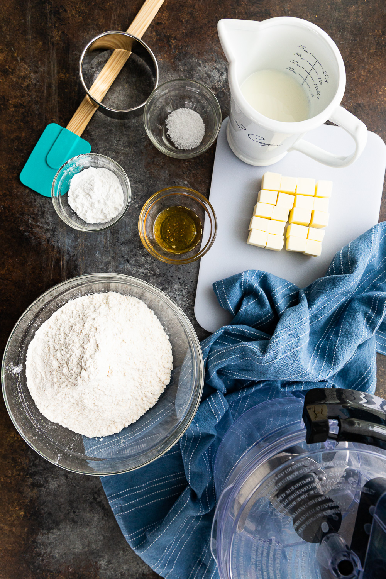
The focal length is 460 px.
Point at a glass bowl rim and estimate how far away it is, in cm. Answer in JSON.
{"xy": [66, 216], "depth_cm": 51.6}
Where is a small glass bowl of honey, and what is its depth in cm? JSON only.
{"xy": [178, 225], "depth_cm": 54.2}
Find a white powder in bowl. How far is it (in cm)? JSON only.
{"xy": [98, 363], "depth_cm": 44.1}
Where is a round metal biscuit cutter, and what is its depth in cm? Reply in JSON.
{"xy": [119, 44], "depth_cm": 52.4}
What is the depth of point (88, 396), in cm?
45.5
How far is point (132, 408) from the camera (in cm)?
48.2
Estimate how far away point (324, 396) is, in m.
0.34
